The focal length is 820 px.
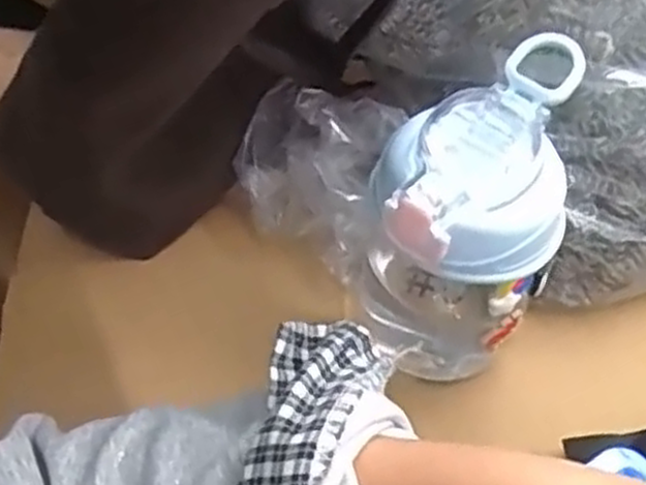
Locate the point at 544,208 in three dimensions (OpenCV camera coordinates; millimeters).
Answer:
(87, -13, 321)

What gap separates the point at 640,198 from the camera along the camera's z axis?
15.53 inches

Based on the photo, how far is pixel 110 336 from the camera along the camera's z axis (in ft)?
1.537

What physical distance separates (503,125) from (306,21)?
0.159 metres

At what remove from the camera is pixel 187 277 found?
45.9 cm

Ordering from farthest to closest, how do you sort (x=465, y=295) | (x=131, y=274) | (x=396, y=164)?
(x=131, y=274), (x=465, y=295), (x=396, y=164)

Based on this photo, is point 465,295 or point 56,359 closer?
point 465,295

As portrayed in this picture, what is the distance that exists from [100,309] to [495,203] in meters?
0.246

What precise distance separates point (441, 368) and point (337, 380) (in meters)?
0.137

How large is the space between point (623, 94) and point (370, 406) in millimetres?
202

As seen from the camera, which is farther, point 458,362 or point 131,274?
point 131,274

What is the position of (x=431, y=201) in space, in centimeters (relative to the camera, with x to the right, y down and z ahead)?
(4.0, -1.5, 30.4)

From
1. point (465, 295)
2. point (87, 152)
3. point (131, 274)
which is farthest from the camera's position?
point (131, 274)

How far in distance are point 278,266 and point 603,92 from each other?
0.191 metres

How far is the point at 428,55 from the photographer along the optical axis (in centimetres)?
39.5

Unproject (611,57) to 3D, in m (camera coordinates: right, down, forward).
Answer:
(0.133, -0.085, 0.375)

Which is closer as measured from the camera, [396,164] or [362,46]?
[396,164]

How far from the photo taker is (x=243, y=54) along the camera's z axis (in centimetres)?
38.8

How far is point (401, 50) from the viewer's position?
16.36 inches

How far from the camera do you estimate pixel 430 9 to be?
393 millimetres

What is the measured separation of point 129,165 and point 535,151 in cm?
18.1

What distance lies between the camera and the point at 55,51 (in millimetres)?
345

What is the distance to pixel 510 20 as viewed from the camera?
383 mm
